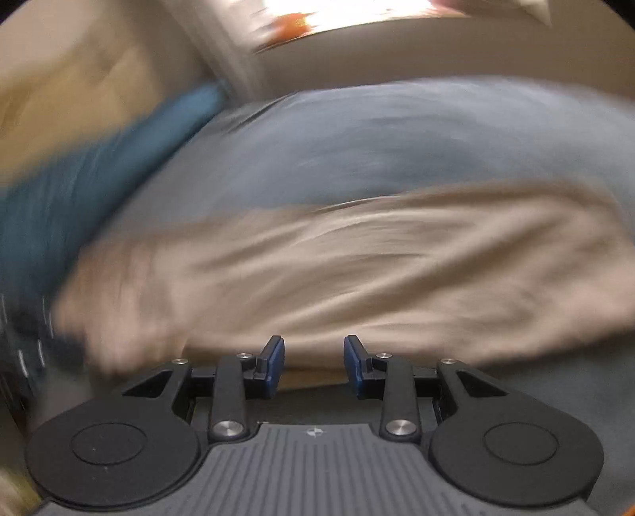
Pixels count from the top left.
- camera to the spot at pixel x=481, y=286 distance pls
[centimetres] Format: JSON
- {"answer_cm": 21.1}
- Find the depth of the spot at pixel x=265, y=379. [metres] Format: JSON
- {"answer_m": 0.094}
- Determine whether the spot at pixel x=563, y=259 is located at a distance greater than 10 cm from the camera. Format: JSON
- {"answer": true}
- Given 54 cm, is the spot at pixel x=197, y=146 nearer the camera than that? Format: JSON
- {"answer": false}
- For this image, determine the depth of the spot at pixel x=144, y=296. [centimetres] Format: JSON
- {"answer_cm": 34.8}
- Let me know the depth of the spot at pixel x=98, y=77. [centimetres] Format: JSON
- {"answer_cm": 84.5}
